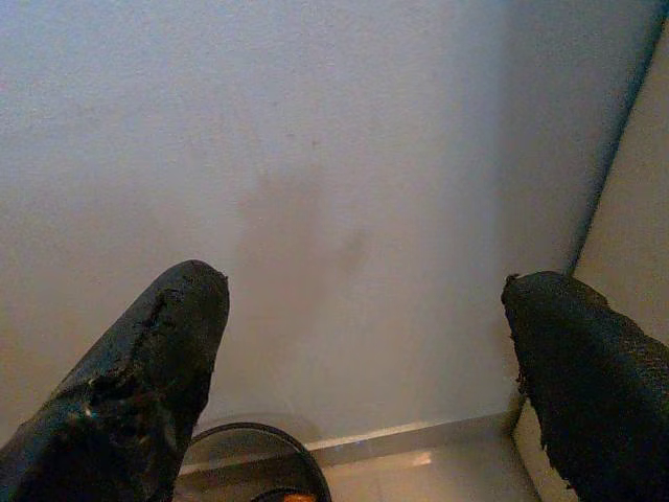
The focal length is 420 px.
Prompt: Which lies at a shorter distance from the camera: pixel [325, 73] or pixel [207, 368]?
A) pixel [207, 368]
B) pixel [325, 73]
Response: A

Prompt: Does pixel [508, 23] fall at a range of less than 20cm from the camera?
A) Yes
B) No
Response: B

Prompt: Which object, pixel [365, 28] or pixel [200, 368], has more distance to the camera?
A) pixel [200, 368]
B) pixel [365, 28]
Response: B

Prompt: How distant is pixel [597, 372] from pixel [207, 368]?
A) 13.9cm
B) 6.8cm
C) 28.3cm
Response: B

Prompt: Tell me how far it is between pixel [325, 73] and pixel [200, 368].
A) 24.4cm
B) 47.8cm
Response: A

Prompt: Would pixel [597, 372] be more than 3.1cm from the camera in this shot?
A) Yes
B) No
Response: A

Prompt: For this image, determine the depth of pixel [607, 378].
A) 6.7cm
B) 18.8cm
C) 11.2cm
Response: A

